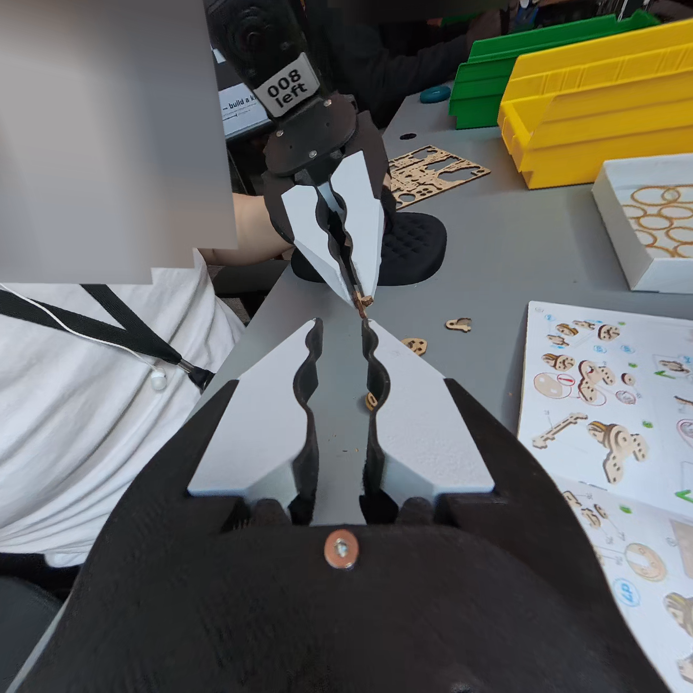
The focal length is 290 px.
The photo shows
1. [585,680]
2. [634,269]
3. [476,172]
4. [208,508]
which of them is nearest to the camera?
[585,680]

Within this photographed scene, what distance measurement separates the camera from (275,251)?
38.5 centimetres

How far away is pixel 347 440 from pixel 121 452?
0.642 ft

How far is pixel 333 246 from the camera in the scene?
7.32 inches

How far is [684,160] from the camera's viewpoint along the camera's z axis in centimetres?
30.7

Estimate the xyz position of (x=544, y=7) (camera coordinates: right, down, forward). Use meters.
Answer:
(0.754, -1.288, 1.105)

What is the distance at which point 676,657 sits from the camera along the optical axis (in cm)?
12.3

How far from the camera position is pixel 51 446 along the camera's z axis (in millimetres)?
202

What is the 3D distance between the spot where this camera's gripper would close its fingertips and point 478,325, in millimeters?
162

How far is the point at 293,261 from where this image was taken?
35.7cm

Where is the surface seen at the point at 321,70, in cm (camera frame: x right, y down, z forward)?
(-7.6, -83.9, 88.3)

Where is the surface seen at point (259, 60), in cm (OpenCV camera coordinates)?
(-5.1, -16.7, 17.0)

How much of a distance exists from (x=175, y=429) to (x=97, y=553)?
254mm

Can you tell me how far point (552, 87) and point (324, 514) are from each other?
2.103 feet

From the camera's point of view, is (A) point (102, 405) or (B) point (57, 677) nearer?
(B) point (57, 677)

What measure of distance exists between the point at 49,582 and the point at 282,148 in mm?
531

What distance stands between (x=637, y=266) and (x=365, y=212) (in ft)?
0.802

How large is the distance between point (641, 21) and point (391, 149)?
1.491 ft

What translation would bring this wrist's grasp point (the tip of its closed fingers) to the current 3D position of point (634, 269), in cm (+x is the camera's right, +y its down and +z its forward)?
(24.8, -5.3, 9.6)

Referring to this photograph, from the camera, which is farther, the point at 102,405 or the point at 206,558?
the point at 102,405

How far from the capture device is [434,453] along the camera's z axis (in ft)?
0.233

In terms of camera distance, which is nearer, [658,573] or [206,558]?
[206,558]

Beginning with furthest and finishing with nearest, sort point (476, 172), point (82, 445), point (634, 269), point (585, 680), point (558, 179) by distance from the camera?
point (476, 172) → point (558, 179) → point (634, 269) → point (82, 445) → point (585, 680)

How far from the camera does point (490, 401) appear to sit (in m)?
0.215

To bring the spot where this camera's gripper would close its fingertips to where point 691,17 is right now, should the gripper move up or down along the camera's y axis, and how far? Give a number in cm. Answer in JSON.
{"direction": "up", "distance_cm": 87.0}

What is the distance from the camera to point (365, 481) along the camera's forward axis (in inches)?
7.74

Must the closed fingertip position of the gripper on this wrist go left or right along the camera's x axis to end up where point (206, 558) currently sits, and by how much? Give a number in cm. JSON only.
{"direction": "left", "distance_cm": 2.2}
